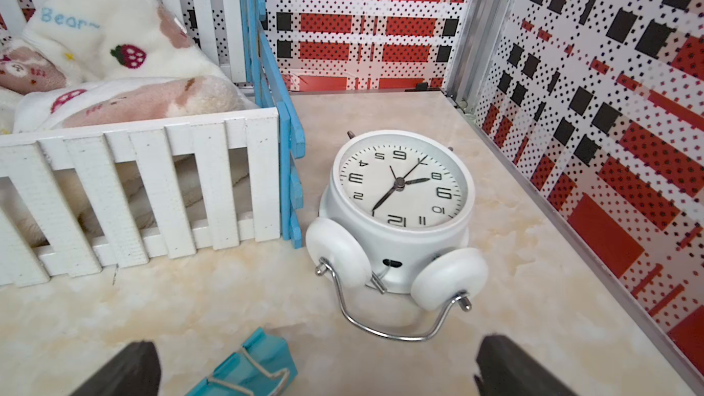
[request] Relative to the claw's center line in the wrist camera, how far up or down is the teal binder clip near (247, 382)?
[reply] Down: 7.7cm.
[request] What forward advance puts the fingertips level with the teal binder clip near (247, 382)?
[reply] About 4.6cm.
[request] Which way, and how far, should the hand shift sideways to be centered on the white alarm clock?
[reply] Right: 4.5cm.
